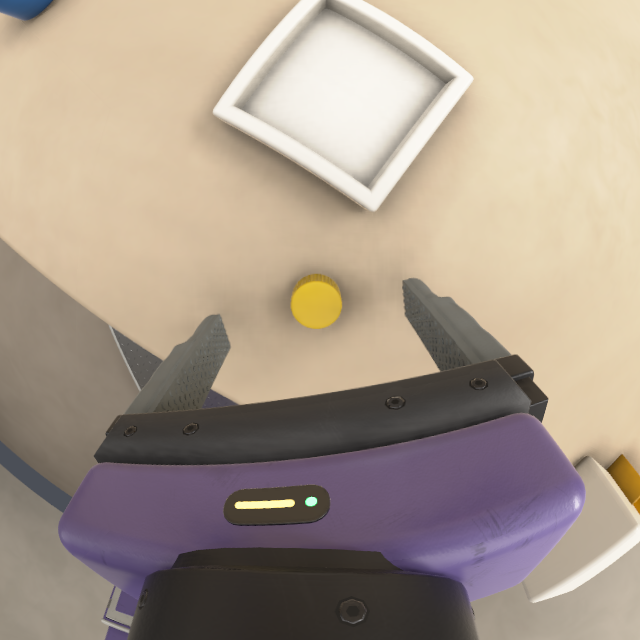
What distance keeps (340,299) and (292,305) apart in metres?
0.03

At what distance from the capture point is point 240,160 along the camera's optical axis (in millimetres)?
171

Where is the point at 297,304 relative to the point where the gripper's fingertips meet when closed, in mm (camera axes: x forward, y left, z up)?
(5, 9, 6)

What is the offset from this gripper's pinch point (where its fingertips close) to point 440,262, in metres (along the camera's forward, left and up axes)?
(0.012, -0.086, 0.036)

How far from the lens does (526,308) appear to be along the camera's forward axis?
0.693 feet

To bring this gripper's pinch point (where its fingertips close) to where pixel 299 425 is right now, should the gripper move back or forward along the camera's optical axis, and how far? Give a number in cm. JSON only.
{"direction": "back", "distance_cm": 11.9}

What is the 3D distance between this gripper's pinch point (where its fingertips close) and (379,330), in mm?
58

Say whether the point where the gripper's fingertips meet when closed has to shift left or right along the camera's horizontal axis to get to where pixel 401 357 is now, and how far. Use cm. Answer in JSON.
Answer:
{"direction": "right", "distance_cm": 6.6}

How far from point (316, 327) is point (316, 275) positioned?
0.03 m

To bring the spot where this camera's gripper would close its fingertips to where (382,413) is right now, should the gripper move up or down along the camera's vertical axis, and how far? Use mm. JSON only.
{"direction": "down", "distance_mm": 24}

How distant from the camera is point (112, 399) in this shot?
1251 mm

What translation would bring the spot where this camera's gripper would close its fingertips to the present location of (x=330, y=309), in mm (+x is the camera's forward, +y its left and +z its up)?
(6, -11, 3)

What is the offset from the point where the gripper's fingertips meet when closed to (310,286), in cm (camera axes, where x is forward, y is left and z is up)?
(0.0, 0.1, 1.7)

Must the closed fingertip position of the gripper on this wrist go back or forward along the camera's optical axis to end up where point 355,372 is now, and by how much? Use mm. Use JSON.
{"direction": "forward", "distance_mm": 46}

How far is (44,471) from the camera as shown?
5.307ft

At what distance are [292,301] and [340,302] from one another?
2.9cm

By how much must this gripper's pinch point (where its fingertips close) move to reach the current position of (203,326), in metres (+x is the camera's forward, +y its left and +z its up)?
(-0.018, 0.061, -0.007)

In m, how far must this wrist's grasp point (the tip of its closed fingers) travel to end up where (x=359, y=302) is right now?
0.04

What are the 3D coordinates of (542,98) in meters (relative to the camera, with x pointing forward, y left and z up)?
(0.144, -0.162, 0.162)

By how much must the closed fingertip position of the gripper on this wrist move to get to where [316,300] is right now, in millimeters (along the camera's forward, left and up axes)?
(4, -2, 9)
